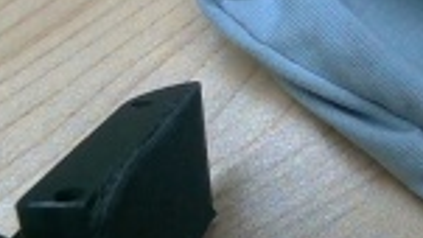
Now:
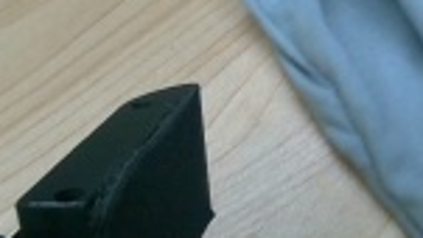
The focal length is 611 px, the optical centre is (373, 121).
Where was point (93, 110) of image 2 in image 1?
[67, 74]
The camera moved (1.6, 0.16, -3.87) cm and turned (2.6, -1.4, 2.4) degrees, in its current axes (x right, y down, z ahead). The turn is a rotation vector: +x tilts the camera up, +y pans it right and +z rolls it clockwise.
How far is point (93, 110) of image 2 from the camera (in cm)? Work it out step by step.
In image 1: (67, 74)
Lens distortion: small
Corrected for the turn = (67, 74) rotated by (-2.6, 1.4, -2.4) degrees = (85, 115)
Parallax in x = 85 - 93 = -8 px, too small to triangulate
Estimated depth ~ 15.9 cm
